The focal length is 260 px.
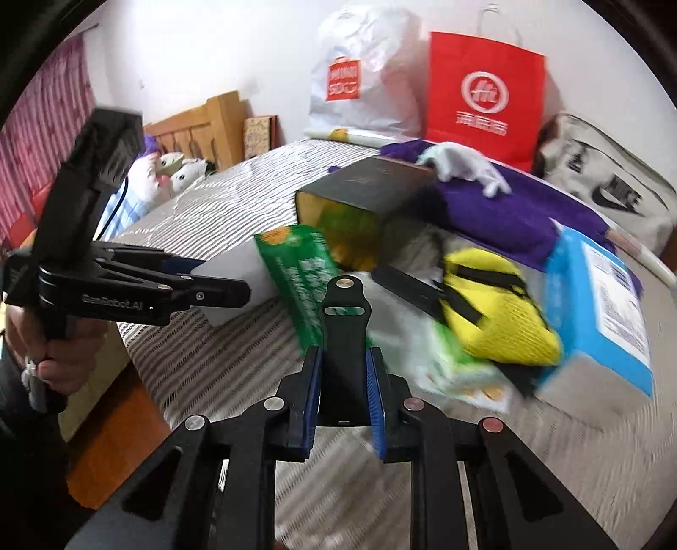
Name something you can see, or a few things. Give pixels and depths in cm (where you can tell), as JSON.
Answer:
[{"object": "yellow pouch", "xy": [495, 309], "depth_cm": 11.0}, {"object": "blue box", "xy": [605, 309]}, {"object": "black rubber strap", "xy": [344, 339], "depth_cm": 11.9}, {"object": "purple cloth", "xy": [508, 212]}, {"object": "wooden headboard", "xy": [199, 127], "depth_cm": 87.2}]

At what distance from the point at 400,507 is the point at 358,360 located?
8.5cm

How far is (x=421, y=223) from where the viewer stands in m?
0.243

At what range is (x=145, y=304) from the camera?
0.316ft

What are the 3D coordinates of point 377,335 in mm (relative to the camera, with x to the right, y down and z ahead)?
(21, 31, 165)

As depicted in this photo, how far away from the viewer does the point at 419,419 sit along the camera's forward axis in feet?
0.227

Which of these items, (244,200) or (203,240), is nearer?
(203,240)

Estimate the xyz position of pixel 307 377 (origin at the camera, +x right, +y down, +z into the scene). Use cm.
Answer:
(-1.4, 3.3, 9.2)

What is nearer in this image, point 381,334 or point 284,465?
point 284,465

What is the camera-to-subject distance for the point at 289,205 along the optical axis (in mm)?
303

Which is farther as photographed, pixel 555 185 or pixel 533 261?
pixel 555 185

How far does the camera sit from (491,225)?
226 mm

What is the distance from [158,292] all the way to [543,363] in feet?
0.630

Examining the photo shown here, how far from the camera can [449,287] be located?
13.4 centimetres

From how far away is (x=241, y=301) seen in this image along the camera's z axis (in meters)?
0.161

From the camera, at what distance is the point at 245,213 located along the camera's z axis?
294 millimetres

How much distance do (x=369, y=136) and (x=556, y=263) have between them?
41.4cm

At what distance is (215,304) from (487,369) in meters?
0.160
